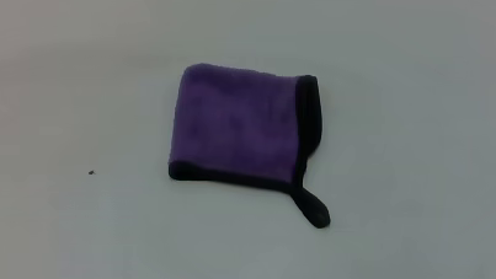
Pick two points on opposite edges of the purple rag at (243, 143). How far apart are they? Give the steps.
Physical size ≈ 11.5 cm
Edge pixels: (172, 135), (313, 151)
Size in pixels = √((313 - 172)² + (151 - 135)²) = 142 px
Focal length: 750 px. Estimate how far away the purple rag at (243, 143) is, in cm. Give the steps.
Depth = focal length · physical size / size in pixels = 750 · 11.5 / 142 = 60.7 cm
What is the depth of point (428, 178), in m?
0.601
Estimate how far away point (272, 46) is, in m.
0.683
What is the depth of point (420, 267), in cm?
55.5
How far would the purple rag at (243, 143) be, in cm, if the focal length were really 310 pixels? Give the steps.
Depth = focal length · physical size / size in pixels = 310 · 11.5 / 142 = 25.1 cm
